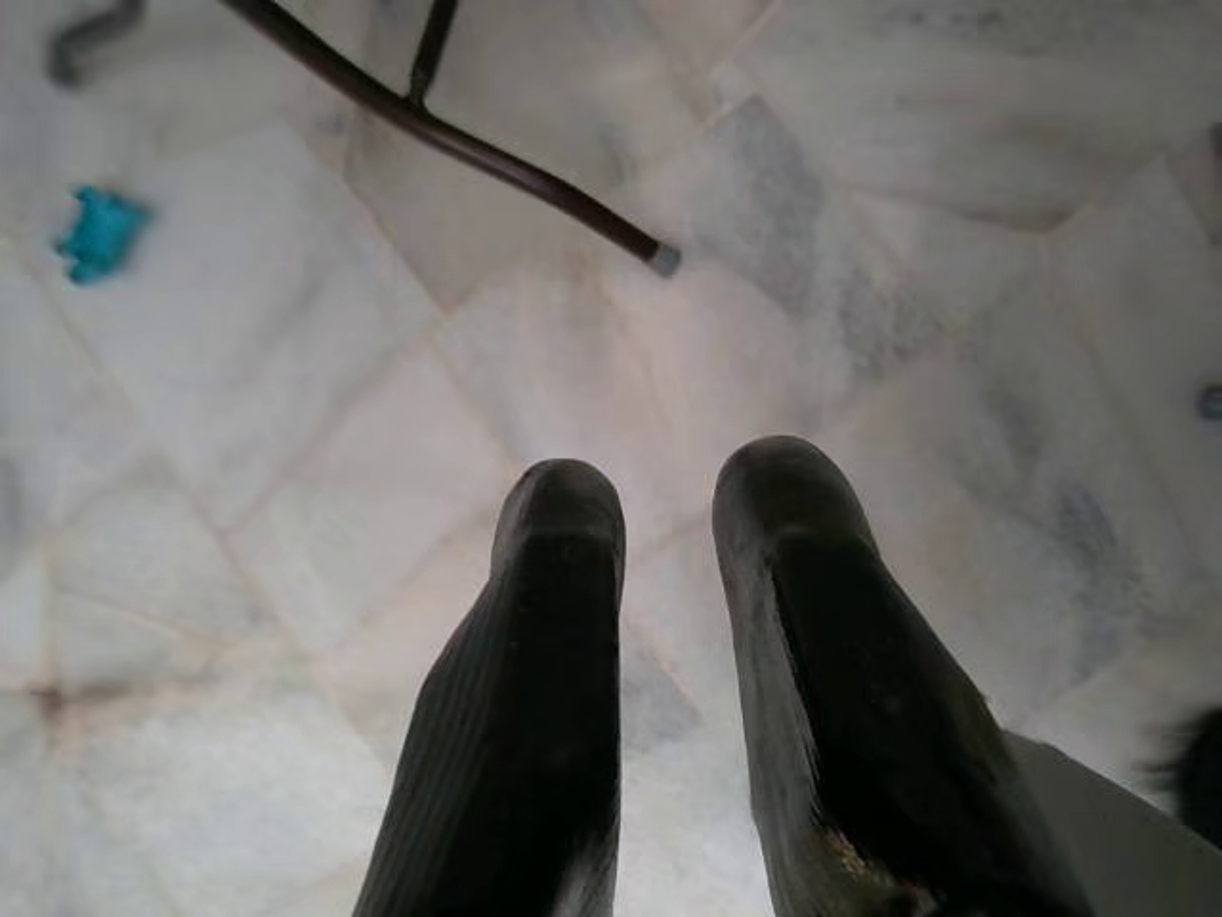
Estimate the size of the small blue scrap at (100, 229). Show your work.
Actual size ~ 10.3 cm
Edge pixels: (76, 284), (117, 193)
Size in the image = sqrt((117 - 76)**2 + (284 - 193)**2) = 100 px
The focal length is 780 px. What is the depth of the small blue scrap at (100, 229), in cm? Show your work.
Depth = focal length * actual size / size in the image = 780 * 10.3 / 100 = 80.3 cm
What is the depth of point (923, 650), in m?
0.068
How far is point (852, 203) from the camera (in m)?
0.674
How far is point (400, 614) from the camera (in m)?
0.696
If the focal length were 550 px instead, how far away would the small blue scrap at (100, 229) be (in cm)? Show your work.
Depth = focal length * actual size / size in the image = 550 * 10.3 / 100 = 56.6 cm
